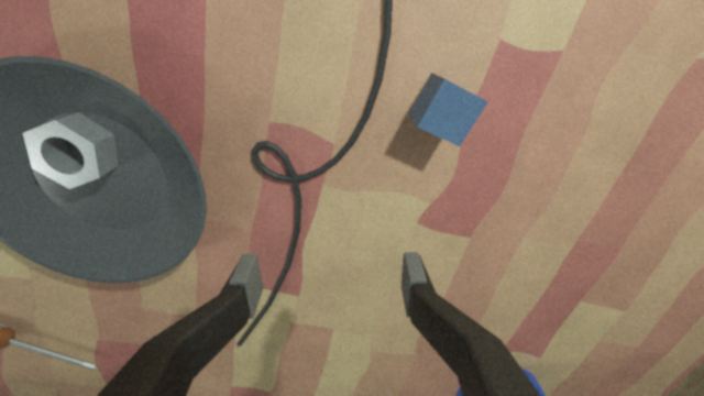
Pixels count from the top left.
I need to know if the plate at pixel [110, 209] is closer than 11 centimetres to the camera. True or false?
Answer: false
Please report the distance between the lens and point [702, 31]. In cm, please.
Answer: 20.4
Range to the nut at pixel [59, 156] (cm)?
Answer: 21.2
Along the viewing direction, how far away is the screwdriver at pixel [10, 336] (cm)?
Answer: 28.8
